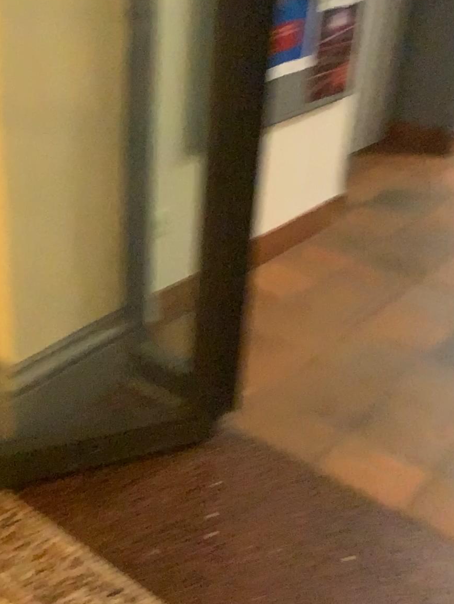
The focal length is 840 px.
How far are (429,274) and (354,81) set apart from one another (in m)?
0.86

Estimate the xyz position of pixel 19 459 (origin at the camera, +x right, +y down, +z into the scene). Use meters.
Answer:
(-0.49, 0.37, 1.98)

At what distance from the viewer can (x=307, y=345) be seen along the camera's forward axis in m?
2.66

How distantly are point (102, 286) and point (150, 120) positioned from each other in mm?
664

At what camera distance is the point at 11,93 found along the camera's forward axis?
69.7 inches

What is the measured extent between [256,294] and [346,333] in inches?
14.2

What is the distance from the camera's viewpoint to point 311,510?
2.02 meters

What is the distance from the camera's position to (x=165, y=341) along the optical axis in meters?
2.43

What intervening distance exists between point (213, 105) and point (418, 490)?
42.3 inches

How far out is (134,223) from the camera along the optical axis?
2.20 metres

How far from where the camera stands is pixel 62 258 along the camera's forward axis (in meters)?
2.10

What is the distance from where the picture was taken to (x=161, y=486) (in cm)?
205

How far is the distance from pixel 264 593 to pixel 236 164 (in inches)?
36.5

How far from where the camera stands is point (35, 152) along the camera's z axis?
6.18ft

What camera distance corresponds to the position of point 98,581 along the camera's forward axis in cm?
178

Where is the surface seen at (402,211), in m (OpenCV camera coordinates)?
(0.77, -0.40, 3.70)

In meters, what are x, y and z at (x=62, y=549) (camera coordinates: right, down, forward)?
(-0.36, 0.54, 1.85)
